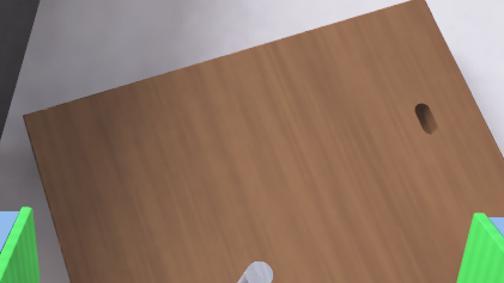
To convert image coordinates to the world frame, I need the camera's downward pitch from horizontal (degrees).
69°

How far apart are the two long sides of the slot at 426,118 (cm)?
0.4 centimeters

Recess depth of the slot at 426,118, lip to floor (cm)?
0.5 centimeters

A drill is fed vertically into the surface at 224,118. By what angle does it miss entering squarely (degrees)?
0°

